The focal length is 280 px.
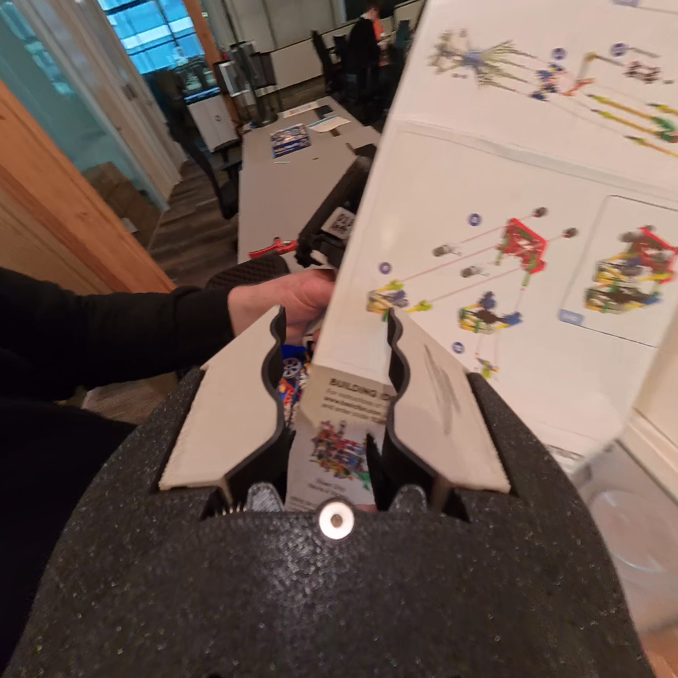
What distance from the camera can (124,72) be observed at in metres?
4.013

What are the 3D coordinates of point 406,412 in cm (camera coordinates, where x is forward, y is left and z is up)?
(7.8, -1.8, -2.0)

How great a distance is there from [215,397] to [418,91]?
185 millimetres

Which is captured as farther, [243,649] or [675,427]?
[675,427]

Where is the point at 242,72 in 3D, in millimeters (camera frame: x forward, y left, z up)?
(3518, 1194, 3299)

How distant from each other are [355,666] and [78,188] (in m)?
0.771

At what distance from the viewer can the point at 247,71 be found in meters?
2.754

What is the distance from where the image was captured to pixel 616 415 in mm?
164

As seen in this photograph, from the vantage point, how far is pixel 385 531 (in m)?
0.050

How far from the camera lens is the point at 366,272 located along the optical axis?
165 mm

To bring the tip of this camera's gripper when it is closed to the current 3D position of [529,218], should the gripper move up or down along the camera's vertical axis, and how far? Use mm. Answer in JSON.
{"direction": "up", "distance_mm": 52}

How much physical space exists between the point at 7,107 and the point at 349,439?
2.408 ft

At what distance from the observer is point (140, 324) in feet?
1.035

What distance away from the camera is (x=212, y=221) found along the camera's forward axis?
10.759ft

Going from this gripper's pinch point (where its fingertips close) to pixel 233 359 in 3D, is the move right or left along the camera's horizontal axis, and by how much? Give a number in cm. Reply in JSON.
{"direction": "left", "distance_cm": 3.6}

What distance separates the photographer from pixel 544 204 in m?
0.157

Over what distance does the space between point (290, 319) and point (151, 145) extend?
17.932 ft

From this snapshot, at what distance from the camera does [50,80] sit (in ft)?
8.712

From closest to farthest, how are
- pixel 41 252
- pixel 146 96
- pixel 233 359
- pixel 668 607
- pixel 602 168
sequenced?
pixel 233 359 → pixel 602 168 → pixel 668 607 → pixel 41 252 → pixel 146 96

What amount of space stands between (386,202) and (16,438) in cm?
32.0

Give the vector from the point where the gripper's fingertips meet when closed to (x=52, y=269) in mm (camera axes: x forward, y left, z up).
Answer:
(356, 513, 109)

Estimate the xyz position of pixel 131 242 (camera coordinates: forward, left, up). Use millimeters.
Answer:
(640, 467, 216)

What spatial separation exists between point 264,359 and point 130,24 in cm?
735.5

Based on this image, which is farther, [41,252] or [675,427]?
[41,252]

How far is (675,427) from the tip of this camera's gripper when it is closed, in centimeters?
20.1

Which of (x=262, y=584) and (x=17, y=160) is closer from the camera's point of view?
(x=262, y=584)

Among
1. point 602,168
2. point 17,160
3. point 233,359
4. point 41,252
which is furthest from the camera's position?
point 41,252
